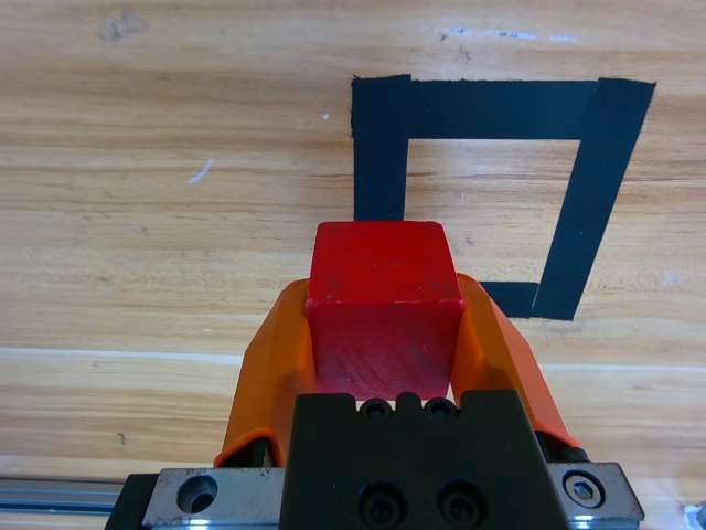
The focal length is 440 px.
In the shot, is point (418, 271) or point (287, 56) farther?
point (287, 56)

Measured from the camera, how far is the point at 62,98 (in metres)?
0.155

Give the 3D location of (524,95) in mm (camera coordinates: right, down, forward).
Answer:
(59, -60, 148)

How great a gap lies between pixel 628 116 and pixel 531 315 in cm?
9.0

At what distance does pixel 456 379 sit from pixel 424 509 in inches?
2.41

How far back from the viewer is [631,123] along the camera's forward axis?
5.97 inches

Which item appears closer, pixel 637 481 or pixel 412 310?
pixel 412 310

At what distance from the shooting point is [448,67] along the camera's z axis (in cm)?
14.5

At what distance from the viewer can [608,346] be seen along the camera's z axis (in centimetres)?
20.6

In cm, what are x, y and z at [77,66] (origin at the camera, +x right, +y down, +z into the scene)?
(-9.5, -7.0, 14.9)

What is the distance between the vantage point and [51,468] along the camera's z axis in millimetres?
276

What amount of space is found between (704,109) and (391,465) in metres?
0.165

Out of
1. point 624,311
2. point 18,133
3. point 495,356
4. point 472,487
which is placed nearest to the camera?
point 472,487

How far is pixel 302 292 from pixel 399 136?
0.071m

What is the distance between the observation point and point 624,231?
174 millimetres

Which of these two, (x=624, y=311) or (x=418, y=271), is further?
(x=624, y=311)

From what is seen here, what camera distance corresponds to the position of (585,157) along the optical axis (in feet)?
0.521

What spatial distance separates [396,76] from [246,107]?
54 mm

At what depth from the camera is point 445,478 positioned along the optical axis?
0.065m

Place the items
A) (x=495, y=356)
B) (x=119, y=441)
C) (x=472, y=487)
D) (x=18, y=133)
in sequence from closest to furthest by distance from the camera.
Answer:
1. (x=472, y=487)
2. (x=495, y=356)
3. (x=18, y=133)
4. (x=119, y=441)

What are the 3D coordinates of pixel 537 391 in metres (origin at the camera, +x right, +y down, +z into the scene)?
(0.040, 0.026, 0.092)

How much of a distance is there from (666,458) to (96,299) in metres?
0.321

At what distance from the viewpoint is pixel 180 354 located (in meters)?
0.220
